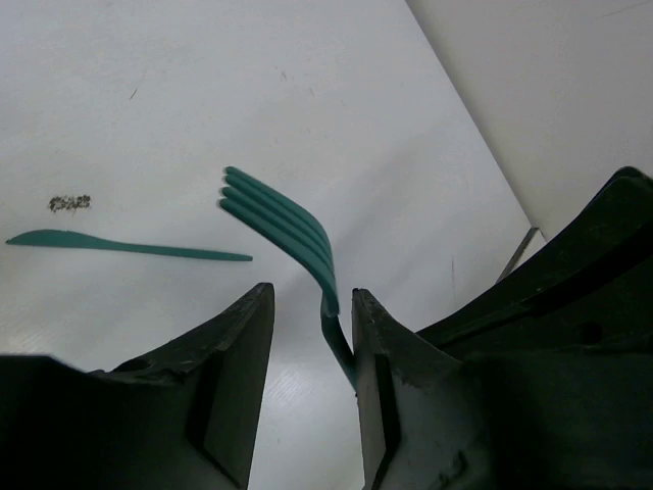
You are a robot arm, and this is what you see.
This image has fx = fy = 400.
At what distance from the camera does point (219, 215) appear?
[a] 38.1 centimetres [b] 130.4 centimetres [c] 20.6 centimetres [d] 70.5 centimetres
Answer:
a
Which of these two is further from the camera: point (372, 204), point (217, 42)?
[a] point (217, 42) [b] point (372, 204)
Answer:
b
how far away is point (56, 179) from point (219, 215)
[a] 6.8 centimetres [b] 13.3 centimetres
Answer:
b
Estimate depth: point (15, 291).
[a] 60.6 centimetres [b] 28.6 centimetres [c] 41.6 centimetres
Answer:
b
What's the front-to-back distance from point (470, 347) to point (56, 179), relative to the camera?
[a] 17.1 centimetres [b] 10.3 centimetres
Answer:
a
